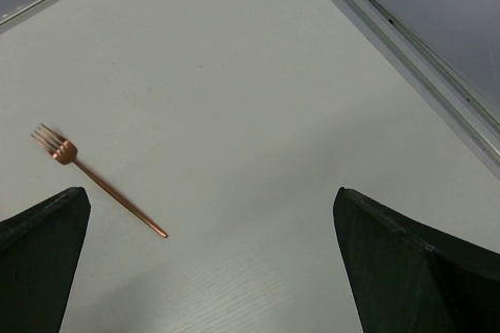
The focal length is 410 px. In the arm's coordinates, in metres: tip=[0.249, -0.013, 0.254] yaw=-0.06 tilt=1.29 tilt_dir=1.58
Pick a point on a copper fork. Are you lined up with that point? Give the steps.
Copper fork: pixel (62, 150)
Spot straight below the gripper: (277, 276)
Error right in the image ~ -0.246 m
Error up in the image ~ 0.149 m
Image right, in the arm's axes = (cos(yaw), sin(yaw)) = (cos(-0.06), sin(-0.06)) = (0.998, -0.060)
Image up, in the arm's axes = (-sin(yaw), cos(yaw)) = (0.060, 0.998)
Move = error right * image right + error up * image up = -0.246 * (0.998, -0.060) + 0.149 * (0.060, 0.998) = (-0.237, 0.163) m
New position = tip + move = (0.249, -0.013) + (-0.237, 0.163) = (0.012, 0.150) m
Length of the move = sqrt((-0.237)**2 + 0.163**2) = 0.288 m
Lined up (within 0.02 m)? 0.288 >= 0.02, so no
